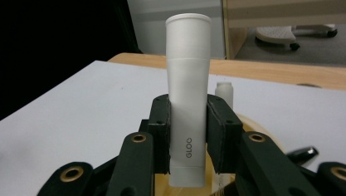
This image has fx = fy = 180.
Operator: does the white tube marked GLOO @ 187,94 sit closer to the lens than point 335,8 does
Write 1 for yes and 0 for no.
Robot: 1
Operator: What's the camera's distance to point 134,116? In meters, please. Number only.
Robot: 0.31
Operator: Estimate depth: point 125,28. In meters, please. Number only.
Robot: 1.33
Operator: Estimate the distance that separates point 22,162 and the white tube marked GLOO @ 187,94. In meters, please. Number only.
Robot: 0.34
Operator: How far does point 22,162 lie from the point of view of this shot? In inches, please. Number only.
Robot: 11
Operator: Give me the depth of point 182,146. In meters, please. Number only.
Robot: 0.09
